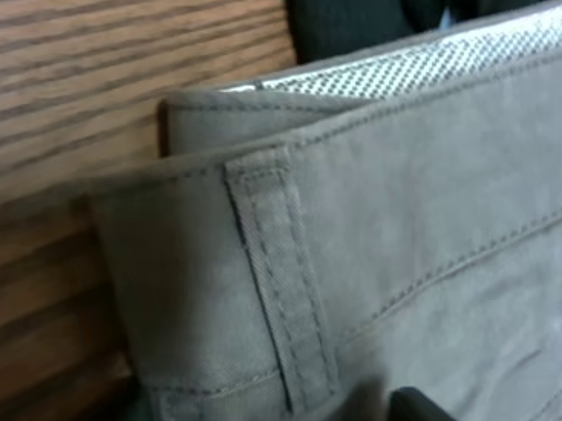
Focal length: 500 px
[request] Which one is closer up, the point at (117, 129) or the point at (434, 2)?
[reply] The point at (117, 129)
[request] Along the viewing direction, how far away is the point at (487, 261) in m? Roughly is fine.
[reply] 0.11 metres
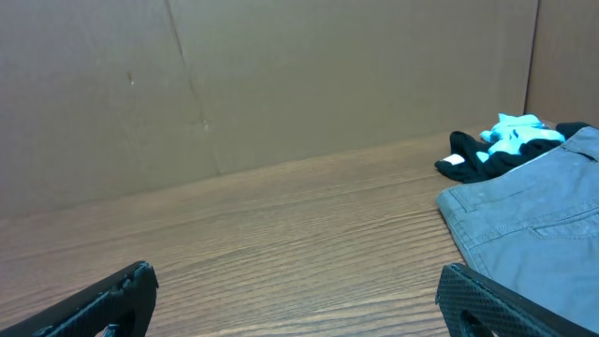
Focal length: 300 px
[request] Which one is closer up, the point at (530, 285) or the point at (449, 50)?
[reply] The point at (530, 285)
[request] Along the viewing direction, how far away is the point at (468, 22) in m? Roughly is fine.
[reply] 0.56 metres
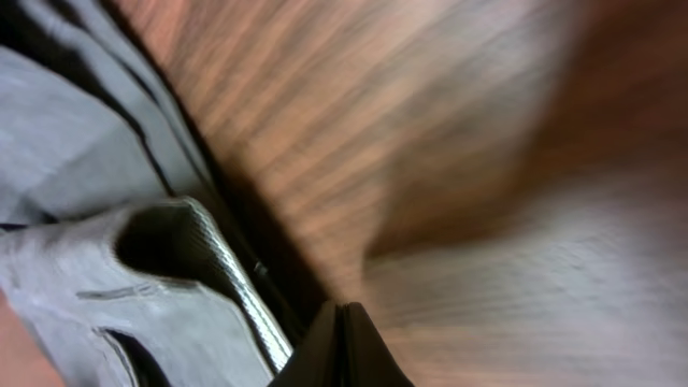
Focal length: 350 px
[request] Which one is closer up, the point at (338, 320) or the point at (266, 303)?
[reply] The point at (338, 320)
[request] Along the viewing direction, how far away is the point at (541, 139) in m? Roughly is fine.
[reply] 0.07 metres
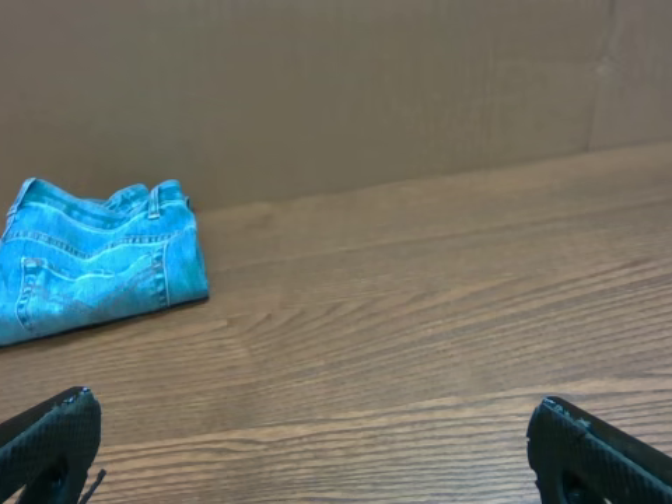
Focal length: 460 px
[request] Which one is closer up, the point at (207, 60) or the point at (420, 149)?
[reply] The point at (207, 60)
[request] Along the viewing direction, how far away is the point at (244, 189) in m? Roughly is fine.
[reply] 0.60 metres
